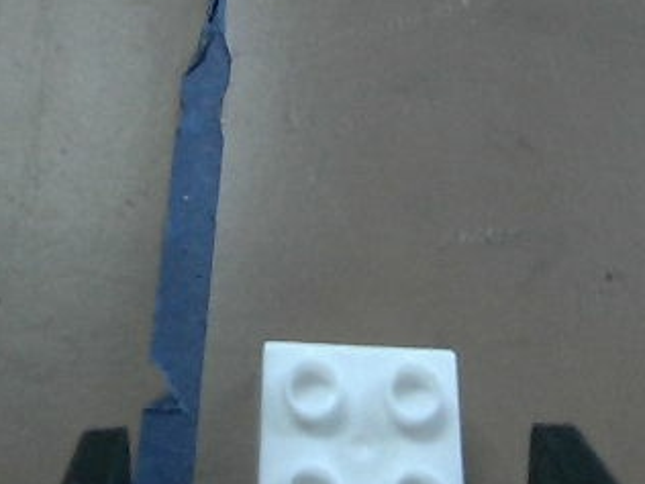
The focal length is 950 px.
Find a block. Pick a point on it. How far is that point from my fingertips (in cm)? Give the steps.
Where the fingertips would meet: at (327, 472), depth ≈ 16.0 cm
Block: at (360, 462), depth ≈ 14.5 cm
Forward = object depth - fingertip depth = 14.5 - 16.0 = -1.5 cm
Right of the fingertips ≈ 0.4 cm
Down from the fingertips ≈ -0.7 cm
Distance = √(forward² + right² + down²) = √((-1.5)² + 0.4² + (-0.7)²) = 1.7 cm
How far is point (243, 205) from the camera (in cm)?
18.8
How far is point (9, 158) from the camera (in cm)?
19.2
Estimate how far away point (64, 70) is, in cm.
20.1
